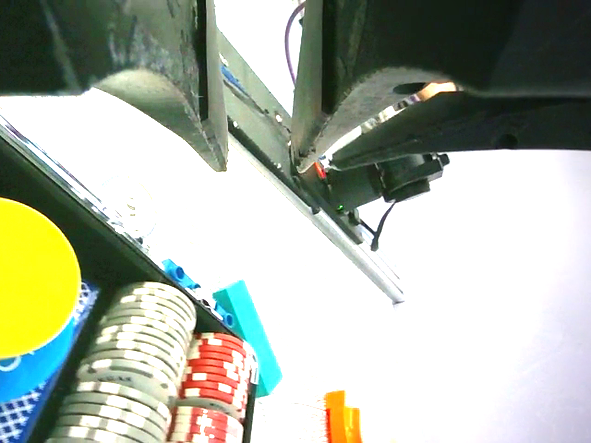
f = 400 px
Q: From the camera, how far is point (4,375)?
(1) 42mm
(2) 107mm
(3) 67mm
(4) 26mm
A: (2) 107mm
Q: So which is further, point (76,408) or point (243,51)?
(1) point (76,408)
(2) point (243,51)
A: (2) point (243,51)
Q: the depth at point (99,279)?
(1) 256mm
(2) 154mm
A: (2) 154mm
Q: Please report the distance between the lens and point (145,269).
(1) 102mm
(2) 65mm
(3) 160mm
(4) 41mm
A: (3) 160mm
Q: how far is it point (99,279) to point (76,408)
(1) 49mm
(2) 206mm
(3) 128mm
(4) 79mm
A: (1) 49mm
